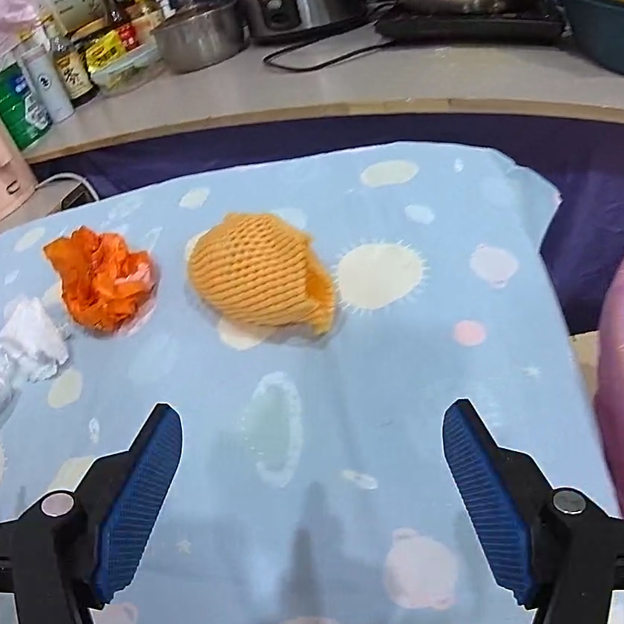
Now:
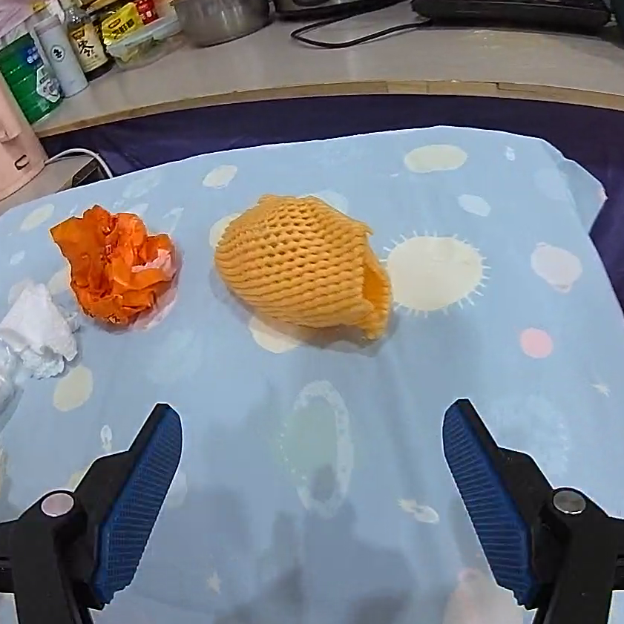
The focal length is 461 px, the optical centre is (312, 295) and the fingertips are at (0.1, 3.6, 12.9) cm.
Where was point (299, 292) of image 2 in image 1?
[254, 294]
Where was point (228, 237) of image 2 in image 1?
[197, 251]
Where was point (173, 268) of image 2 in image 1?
[152, 280]
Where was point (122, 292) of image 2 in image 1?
[107, 301]
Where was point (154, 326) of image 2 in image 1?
[136, 331]
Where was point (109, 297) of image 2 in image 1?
[96, 306]
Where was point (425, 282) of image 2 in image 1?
[371, 283]
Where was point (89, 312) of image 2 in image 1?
[78, 320]
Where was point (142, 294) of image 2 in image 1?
[124, 303]
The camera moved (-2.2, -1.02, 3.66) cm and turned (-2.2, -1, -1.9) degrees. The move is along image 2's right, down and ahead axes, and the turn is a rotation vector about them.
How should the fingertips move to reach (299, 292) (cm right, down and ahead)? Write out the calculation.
Match in image 1: (254, 294)
Lens distortion: small
With the camera's turn undone = (254, 294) rotated by (2.2, 1, 1.9) degrees = (262, 275)
Parallax in x = 262 - 299 = -37 px
Pixels from centre = 262 - 312 = -50 px
Depth = (focal length * move right - pixels from centre * move ahead) / parallax = (461 * (-2.2) - (-50) * 3.66) / (-37) = (-1014.2 - (-183)) / (-37) = -831.2 / (-37) = 22.5 cm
Right of the camera = (x - centre x) * depth / focal length = (299 - 312) * 22.5 / 461 = -0.6 cm
Down from the camera = (y - centre y) * depth / focal length = (292 - 295) * 22.5 / 461 = -0.1 cm
Offset = (right, down, depth) - fingertips = (-0.6, -0.1, 22.5) - (0.1, 3.6, 12.9) = (-0.7, -3.7, 9.6) cm
Between the fingers? no
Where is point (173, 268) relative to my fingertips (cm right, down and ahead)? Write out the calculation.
Match in image 1: (152, 280)
Lens distortion: too large to triangulate
Depth: about 31.8 cm
Right of the camera: about -9.9 cm
Down from the camera: about -2.0 cm
Offset = (right, down, depth) - fingertips = (-9.9, -2.0, 31.8) - (0.1, 3.6, 12.9) = (-10.0, -5.6, 18.9) cm
Between the fingers? no
